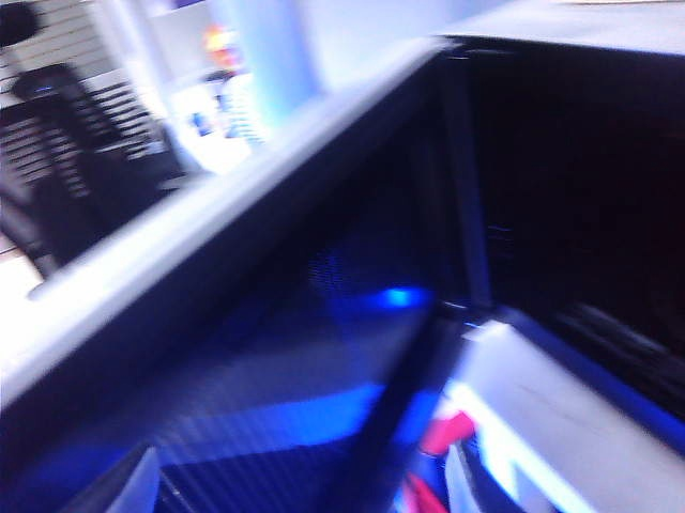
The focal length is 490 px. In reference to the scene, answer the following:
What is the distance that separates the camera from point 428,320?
1.346 feet

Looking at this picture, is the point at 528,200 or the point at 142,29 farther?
the point at 142,29

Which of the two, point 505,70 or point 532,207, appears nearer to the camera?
point 505,70

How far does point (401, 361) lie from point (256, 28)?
0.302m

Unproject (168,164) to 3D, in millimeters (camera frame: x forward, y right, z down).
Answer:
(1531, -564, -285)

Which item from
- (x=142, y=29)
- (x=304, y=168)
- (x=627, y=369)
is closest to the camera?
(x=304, y=168)

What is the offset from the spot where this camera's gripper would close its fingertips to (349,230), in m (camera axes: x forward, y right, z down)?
(0.191, 0.009, -0.052)

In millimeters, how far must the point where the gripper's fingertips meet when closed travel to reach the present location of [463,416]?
344

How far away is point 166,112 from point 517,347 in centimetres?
128.4

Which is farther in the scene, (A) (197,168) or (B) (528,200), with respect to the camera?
(A) (197,168)

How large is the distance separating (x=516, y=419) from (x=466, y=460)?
0.328 meters

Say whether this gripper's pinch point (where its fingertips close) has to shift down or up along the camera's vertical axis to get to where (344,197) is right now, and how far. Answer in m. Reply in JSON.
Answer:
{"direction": "up", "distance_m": 0.070}

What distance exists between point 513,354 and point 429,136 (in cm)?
22.0

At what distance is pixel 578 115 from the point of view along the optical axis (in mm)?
264

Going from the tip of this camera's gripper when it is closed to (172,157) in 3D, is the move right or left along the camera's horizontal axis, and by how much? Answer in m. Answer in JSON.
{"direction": "left", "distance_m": 0.555}

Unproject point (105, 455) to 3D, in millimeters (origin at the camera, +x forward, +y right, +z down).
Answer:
(169, -84, 69)

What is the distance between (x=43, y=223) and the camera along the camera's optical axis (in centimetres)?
120.7

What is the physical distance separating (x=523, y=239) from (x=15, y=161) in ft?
4.300

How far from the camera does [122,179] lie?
1.400 meters

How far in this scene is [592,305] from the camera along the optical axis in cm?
38.3

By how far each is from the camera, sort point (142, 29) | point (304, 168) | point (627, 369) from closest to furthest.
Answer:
point (304, 168), point (627, 369), point (142, 29)

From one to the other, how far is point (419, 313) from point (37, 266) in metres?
1.199

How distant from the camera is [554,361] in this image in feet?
1.380

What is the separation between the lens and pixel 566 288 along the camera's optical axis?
0.396m

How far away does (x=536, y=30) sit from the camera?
25.8 centimetres

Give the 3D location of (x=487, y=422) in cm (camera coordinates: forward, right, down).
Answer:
(39.7, 11.3, 13.7)

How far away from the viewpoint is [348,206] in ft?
0.920
